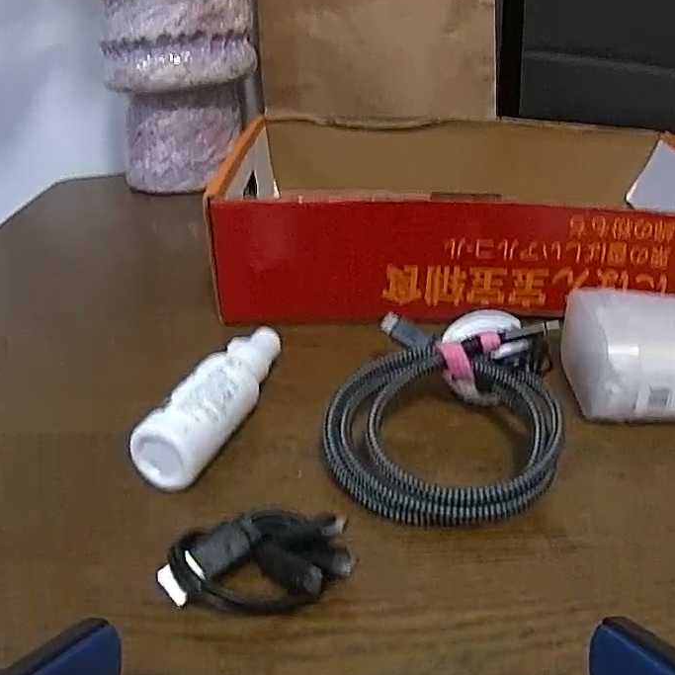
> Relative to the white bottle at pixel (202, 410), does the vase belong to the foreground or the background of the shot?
The background.
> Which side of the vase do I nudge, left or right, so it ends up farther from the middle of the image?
Right.
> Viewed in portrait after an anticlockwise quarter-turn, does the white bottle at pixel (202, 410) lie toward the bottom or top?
Bottom.
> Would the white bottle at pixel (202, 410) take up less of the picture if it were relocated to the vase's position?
Yes.
